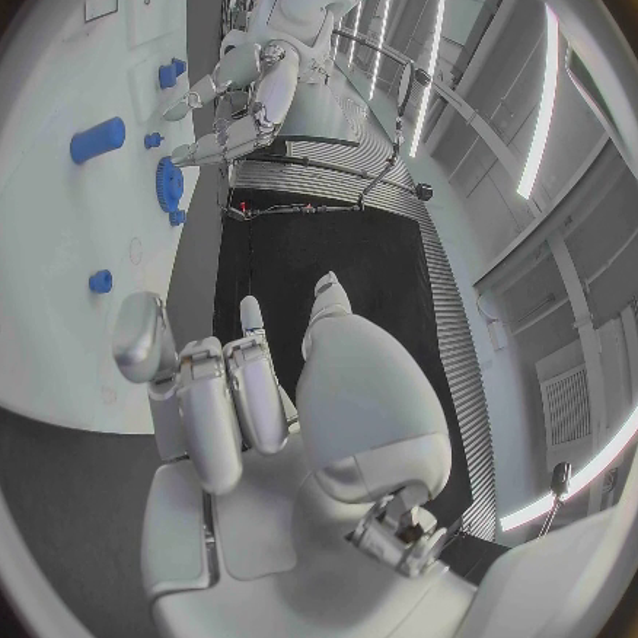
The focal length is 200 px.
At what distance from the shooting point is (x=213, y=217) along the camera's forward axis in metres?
0.525

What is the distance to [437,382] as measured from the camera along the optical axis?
108.5 centimetres

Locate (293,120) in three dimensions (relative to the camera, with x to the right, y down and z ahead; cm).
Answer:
(-8.3, -55.4, 54.4)

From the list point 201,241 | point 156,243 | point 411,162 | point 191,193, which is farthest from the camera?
point 411,162

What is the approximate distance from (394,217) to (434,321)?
66.5cm

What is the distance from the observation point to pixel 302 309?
0.952 m

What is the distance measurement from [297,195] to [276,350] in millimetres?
777

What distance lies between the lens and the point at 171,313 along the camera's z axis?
0.841 feet

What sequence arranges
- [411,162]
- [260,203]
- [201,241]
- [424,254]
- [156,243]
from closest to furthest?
[156,243] → [201,241] → [260,203] → [424,254] → [411,162]

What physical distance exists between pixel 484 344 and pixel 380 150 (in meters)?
1.973

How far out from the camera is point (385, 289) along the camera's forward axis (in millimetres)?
1122

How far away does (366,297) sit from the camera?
3.499 ft

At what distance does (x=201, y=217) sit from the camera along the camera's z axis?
1.318ft

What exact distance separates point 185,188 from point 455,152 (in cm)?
344.9

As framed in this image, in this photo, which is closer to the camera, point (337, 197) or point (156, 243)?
point (156, 243)

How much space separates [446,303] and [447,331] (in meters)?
0.190

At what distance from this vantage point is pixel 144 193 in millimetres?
149

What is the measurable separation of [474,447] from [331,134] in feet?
5.568

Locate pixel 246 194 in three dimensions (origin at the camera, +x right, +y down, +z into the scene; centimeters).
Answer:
(-42.3, -59.1, 102.1)

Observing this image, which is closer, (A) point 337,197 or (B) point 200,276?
(B) point 200,276

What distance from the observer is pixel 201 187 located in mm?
367

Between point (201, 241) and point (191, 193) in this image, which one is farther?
point (201, 241)

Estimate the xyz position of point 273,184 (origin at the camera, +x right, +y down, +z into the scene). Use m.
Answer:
(-0.285, -0.681, 1.103)
